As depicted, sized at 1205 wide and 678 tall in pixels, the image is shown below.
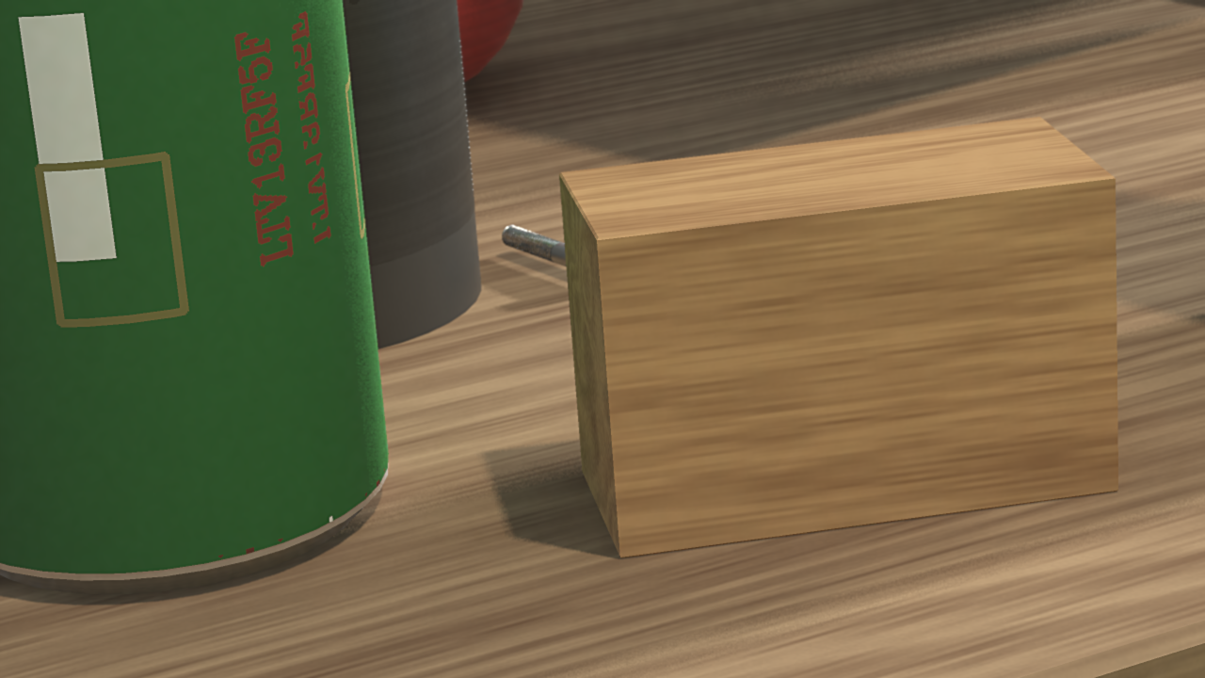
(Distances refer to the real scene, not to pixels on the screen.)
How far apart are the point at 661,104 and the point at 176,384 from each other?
0.823 feet

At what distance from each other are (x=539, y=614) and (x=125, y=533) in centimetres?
5.8

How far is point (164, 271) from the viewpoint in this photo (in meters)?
0.382

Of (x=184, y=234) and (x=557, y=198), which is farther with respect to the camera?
(x=557, y=198)

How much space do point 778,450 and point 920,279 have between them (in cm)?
3.1

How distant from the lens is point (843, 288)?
0.392m

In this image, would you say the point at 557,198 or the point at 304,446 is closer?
the point at 304,446

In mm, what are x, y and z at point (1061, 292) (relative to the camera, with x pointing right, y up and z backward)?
(63, 6, -398)

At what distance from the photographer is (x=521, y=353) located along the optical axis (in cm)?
48.1

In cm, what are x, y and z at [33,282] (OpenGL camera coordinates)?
(-7.5, 0.7, -38.2)

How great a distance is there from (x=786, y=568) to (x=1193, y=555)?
5.5 centimetres

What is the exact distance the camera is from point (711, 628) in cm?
37.8

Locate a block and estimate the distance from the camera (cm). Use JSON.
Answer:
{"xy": [843, 332], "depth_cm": 39.5}

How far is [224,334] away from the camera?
15.26 inches

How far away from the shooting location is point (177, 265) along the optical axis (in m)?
0.382

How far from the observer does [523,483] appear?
0.428m

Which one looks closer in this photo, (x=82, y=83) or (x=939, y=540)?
(x=82, y=83)

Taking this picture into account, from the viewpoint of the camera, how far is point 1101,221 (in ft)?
1.298
